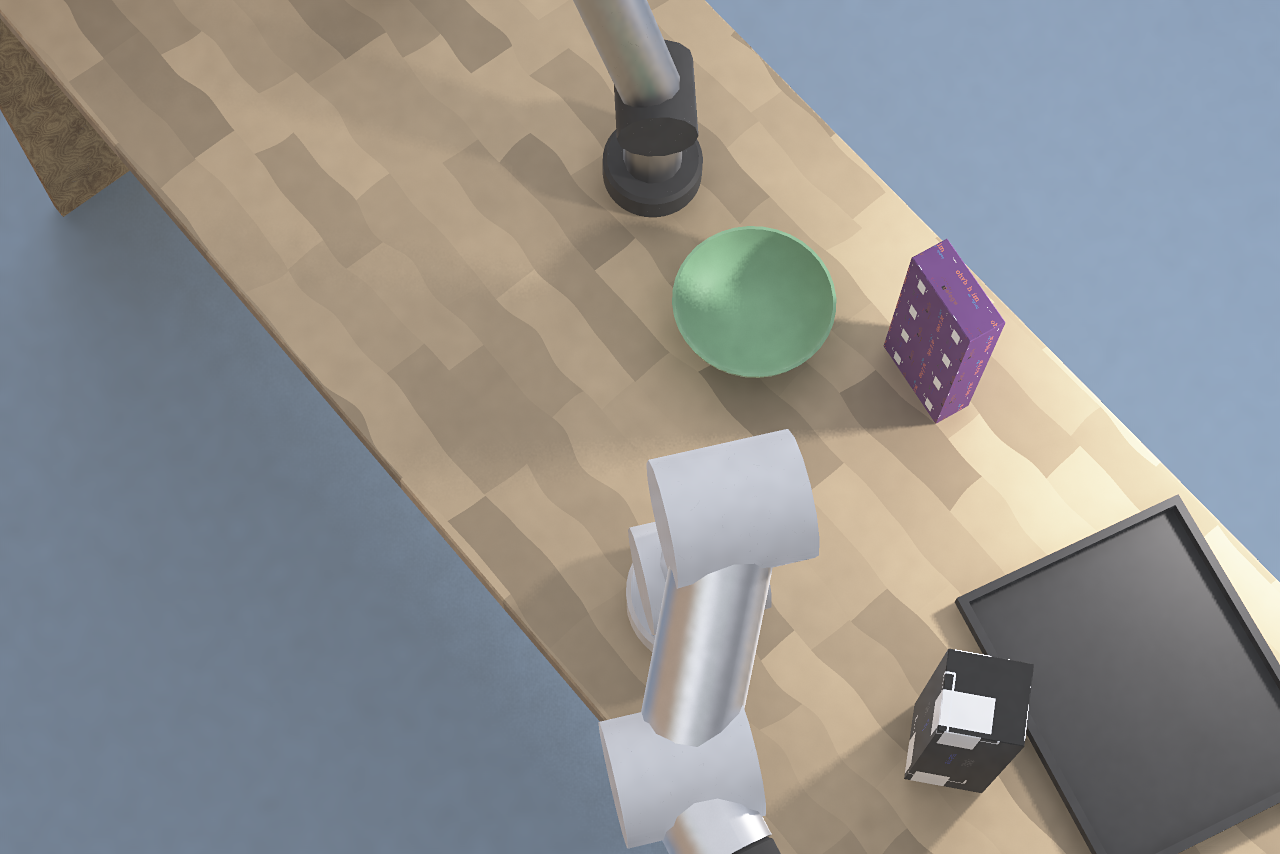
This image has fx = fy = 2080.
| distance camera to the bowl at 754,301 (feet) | 6.3 |
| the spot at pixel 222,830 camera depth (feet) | 8.1 |
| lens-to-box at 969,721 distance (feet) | 5.2 |
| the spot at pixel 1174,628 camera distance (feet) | 6.0 |
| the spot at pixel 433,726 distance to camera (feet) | 8.3 |
